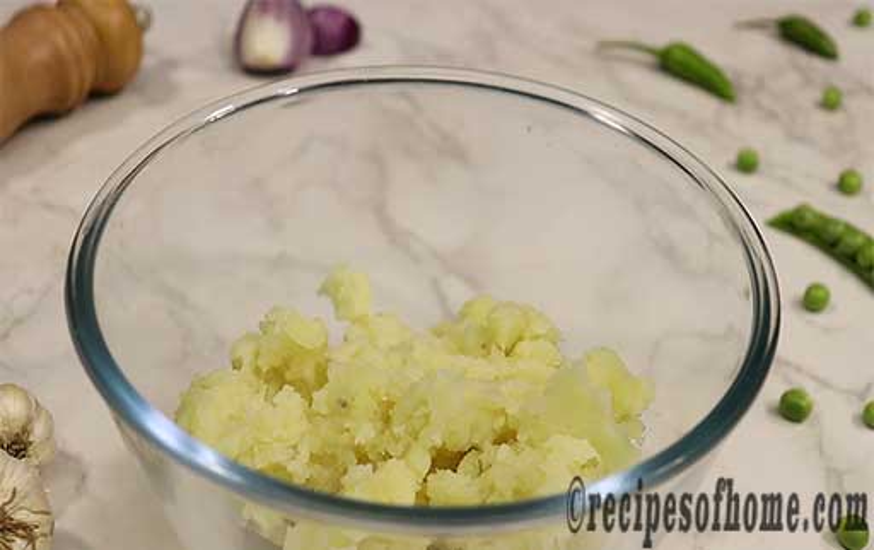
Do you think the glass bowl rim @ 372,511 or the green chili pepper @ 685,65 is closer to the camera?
The glass bowl rim

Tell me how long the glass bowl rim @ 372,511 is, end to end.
~213 millimetres

